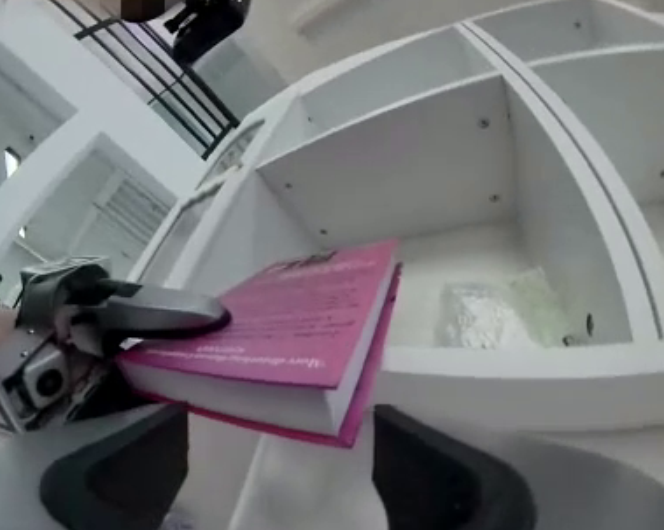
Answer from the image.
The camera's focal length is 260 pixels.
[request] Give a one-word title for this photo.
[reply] Shelving
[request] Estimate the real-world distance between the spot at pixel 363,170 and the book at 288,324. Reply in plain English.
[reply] The actual distance between the spot at pixel 363,170 and the book at 288,324 is close to 327 mm.
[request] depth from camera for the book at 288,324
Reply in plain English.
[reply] From where the picture was taken, the book at 288,324 is about 139 mm away.
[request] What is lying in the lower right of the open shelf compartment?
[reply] It is a crumpled, clear plastic-looking wrapper or bag.
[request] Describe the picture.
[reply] A gripper on the left holds a thick pink book in front of white shelves, with two dark gripper fingers at the bottom and a black railing at the upper left.
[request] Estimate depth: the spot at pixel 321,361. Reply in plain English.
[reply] The spot at pixel 321,361 sits 99 mm from the camera.
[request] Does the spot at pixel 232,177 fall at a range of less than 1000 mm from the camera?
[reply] yep
